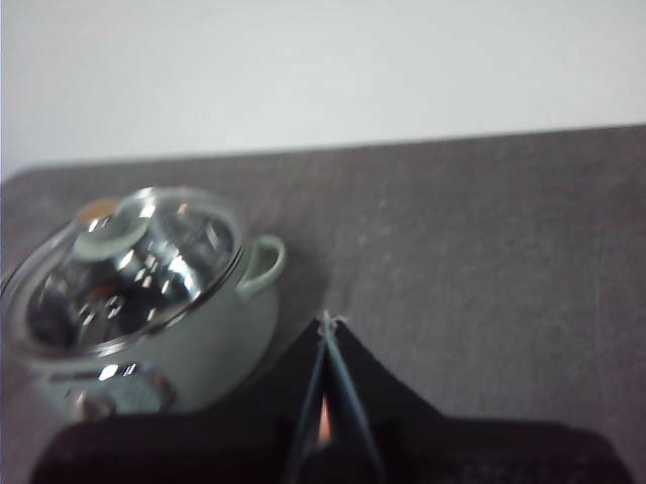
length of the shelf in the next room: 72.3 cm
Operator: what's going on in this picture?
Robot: a robot gripper is over a dark surface, with a pale pot with a glass lid off to the left and a light wall behind.
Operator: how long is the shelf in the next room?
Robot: the shelf in the next room is 72.3 cm long.
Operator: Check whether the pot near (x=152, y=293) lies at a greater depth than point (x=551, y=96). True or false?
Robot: False.
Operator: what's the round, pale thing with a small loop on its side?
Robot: a cooking pot
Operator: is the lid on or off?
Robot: the lid is on.
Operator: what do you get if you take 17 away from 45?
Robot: 45 minus 17 is 28.
